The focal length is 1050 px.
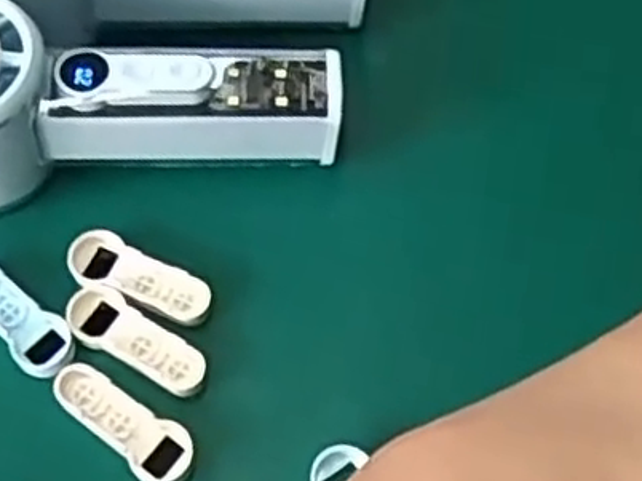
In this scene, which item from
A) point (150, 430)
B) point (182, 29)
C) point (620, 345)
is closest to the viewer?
point (620, 345)

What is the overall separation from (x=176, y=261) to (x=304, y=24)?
0.351 feet

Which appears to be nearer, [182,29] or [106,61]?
[106,61]

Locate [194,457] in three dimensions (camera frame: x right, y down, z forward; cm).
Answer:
(-3.9, 6.6, 32.3)

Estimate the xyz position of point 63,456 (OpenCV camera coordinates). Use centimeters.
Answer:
(-8.0, 6.7, 32.6)

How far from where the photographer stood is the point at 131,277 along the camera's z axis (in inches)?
13.72

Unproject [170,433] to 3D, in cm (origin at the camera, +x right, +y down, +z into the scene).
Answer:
(-4.7, 5.9, 32.4)

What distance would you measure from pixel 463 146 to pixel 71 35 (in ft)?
0.52

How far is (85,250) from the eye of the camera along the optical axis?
352 millimetres

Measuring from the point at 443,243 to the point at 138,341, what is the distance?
12.3cm

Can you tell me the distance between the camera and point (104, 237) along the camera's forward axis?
0.35 metres

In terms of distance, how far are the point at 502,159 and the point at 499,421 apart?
266mm

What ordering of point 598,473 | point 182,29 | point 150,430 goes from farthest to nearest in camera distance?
point 182,29, point 150,430, point 598,473

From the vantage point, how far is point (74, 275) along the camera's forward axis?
34.7 cm

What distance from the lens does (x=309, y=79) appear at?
34.9 centimetres

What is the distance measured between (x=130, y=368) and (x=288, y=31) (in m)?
0.14

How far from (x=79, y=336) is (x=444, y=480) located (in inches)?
7.98

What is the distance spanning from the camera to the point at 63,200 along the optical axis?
35.9cm

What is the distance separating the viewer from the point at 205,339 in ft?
1.11

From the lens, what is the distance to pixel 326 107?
1.130 ft

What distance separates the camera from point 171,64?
33.7 cm

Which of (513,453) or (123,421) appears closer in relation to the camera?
(513,453)

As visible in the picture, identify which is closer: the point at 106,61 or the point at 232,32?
the point at 106,61
